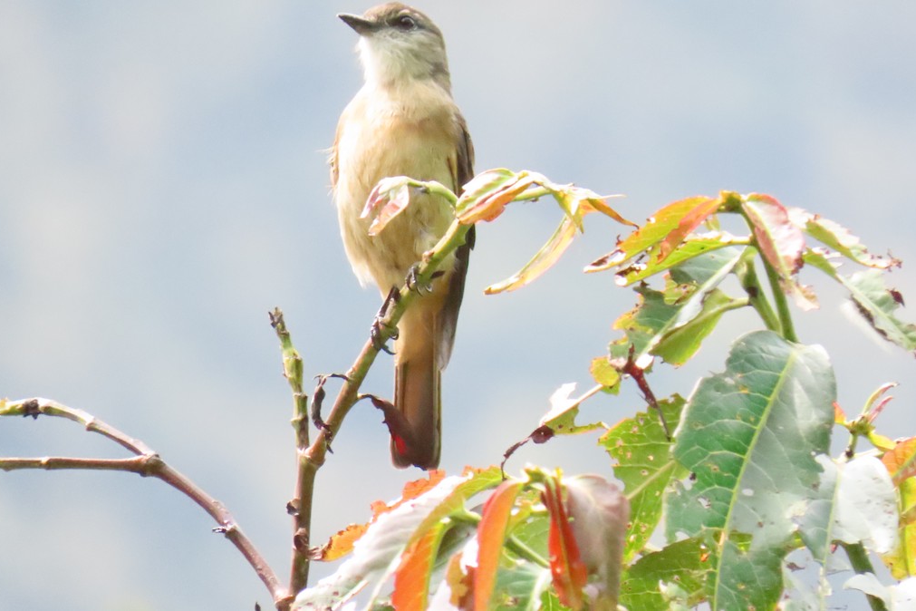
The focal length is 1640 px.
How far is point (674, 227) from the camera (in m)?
0.56
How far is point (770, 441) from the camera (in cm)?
54.1
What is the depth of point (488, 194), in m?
0.56
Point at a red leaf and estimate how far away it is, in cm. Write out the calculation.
Pixel: (598, 533)
Endpoints: (590, 475), (610, 608)
Apparent span = sqrt((610 - 590)^2 + (608 - 475)^2) = 134 px
Real span ≈ 4.0 cm
Distance = focal length * real span / apparent span = 1640 * 4.0 / 134 = 49.0 cm
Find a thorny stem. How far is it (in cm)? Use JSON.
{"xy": [128, 464], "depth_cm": 67.9}
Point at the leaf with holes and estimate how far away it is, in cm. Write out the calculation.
Pixel: (645, 469)
Endpoints: (631, 557), (660, 402)
Apparent span = sqrt((660 - 631)^2 + (557 - 402)^2) = 158 px
Real span ≈ 6.0 cm
Distance = focal length * real span / apparent span = 1640 * 6.0 / 158 = 62.3 cm
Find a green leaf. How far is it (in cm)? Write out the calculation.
Pixel: (392, 541)
Endpoints: (294, 609), (495, 468)
Apparent span = sqrt((495 - 294)^2 + (609 - 468)^2) = 246 px
Real span ≈ 7.9 cm
Distance = focal length * real span / apparent span = 1640 * 7.9 / 246 = 52.7 cm
